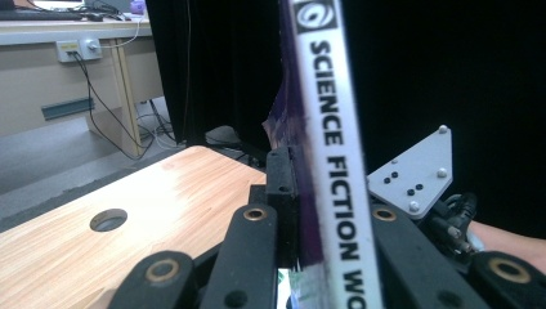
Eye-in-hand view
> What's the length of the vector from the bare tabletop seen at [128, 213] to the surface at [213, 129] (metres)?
1.25
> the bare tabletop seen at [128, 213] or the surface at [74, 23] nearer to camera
bare tabletop seen at [128, 213]
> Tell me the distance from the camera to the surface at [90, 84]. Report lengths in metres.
1.33
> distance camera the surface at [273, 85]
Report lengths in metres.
1.38
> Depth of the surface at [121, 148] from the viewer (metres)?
1.67
